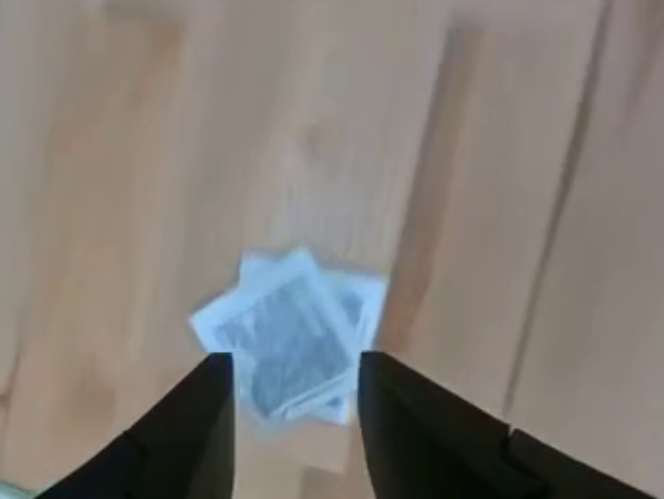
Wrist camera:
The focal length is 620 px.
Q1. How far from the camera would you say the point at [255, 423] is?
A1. 21.1 cm

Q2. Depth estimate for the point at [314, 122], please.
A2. 20.9 cm

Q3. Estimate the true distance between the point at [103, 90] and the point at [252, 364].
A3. 11.2 cm

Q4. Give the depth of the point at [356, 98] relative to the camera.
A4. 20.8 cm

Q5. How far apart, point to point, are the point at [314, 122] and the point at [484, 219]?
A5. 6.3 cm

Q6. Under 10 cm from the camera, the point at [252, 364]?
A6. No

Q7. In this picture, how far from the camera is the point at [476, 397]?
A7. 20.3 cm

